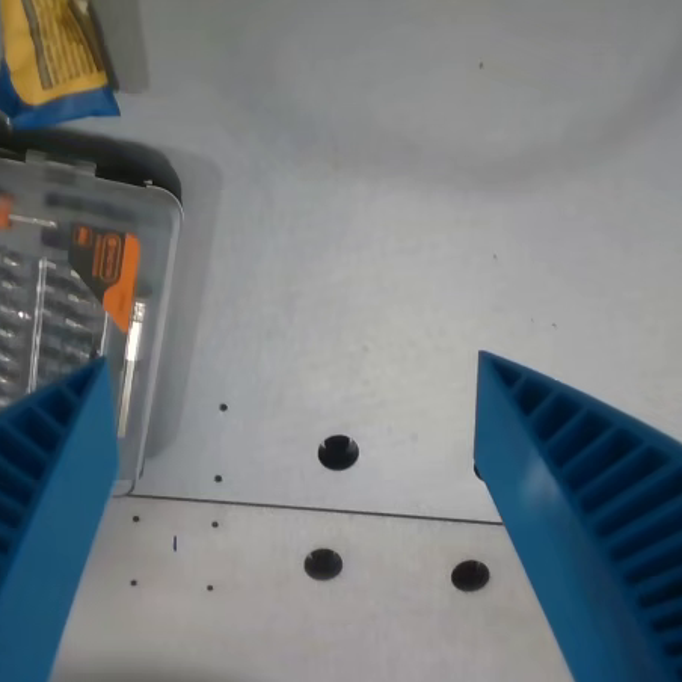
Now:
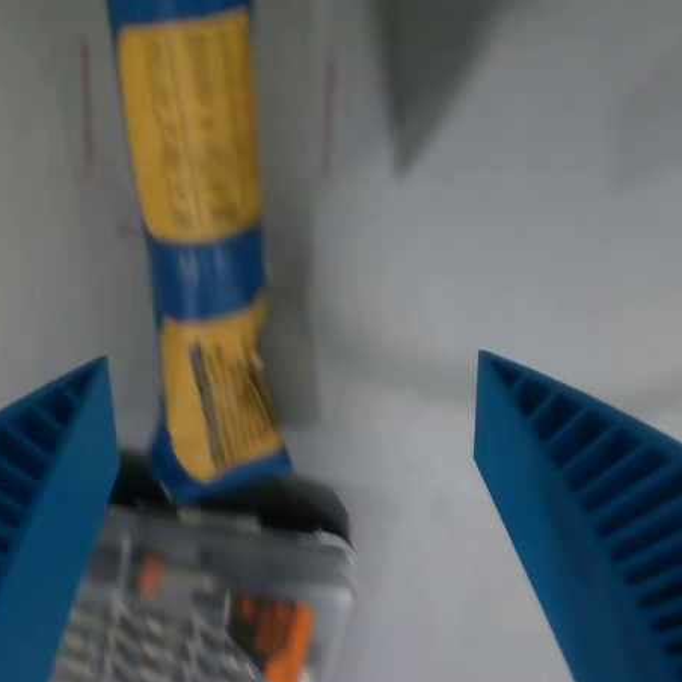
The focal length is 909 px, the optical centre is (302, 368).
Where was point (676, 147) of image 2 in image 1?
out of view
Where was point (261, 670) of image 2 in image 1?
[100, 299]
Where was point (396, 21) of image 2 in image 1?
out of view
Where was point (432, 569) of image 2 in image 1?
[253, 234]
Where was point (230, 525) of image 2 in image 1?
[70, 171]
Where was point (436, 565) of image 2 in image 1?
[256, 229]
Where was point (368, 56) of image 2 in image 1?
out of view
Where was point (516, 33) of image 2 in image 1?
out of view
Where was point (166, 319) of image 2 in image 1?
out of view
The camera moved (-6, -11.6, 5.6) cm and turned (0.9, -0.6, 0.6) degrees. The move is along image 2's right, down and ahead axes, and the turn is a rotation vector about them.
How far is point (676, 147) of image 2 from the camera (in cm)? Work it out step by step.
In image 1: out of view, so can't triangulate
Depth ≈ 25.3 cm
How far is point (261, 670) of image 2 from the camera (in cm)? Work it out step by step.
In image 1: (100, 299)
Lens distortion: small
With the camera's turn undone = (100, 299) rotated by (-0.9, 0.6, -0.6) degrees = (110, 316)
Disparity in y = 316 - 670 = -354 px
Pixels from centre = 316 - 368 = -52 px
Depth = (focal length × move down - pixels from centre × move ahead) / disparity = (909 × (-11.6) - (-52) × 5.6) / (-354) = (-10544.4 - (-291.2)) / (-354) = -10253.2 / (-354) = 29.0 cm
